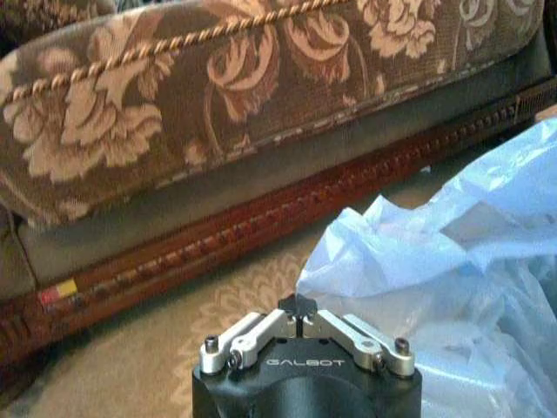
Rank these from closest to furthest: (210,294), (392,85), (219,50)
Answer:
(219,50) → (392,85) → (210,294)

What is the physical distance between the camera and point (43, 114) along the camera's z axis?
39.8 centimetres

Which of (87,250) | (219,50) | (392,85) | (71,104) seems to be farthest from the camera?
(392,85)

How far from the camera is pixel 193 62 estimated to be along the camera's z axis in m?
0.47

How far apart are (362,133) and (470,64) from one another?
28.9 cm

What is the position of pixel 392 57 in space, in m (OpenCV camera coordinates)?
(0.231, -0.244, 0.599)

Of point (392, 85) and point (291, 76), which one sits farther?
point (392, 85)

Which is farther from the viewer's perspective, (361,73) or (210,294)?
(210,294)

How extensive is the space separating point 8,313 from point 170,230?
0.28 m

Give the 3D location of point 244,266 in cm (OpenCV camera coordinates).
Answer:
(-9.9, 10.3, 72.3)

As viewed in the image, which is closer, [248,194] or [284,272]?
[248,194]

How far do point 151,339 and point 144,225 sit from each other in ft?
0.62

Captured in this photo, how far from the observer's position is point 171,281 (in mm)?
599

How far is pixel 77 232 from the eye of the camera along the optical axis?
0.51 meters

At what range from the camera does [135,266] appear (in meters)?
0.56

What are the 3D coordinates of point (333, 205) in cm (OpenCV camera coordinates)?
(12.8, -1.3, 71.5)

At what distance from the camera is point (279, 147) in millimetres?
634

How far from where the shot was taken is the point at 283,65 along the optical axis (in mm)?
518

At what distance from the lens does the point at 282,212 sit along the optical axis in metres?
0.66

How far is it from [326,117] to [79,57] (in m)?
0.42

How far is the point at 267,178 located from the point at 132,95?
0.969 feet

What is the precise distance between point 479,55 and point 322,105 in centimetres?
45.7

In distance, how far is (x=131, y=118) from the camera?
43.7cm
